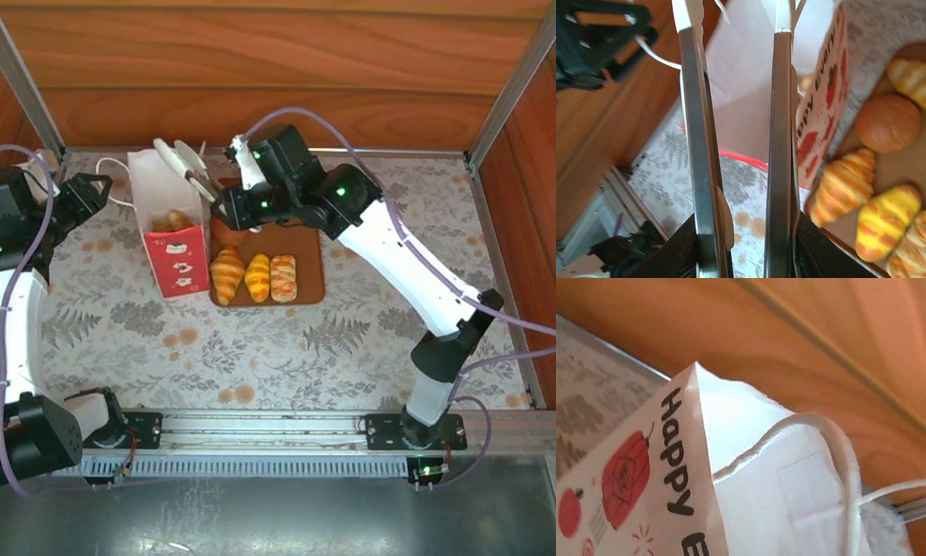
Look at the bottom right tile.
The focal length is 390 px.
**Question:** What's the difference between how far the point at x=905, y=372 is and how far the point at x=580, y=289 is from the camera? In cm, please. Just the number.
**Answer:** 16.2

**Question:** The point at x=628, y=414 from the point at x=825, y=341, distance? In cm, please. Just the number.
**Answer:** 30.6

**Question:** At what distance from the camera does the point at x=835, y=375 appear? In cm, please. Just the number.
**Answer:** 65.9

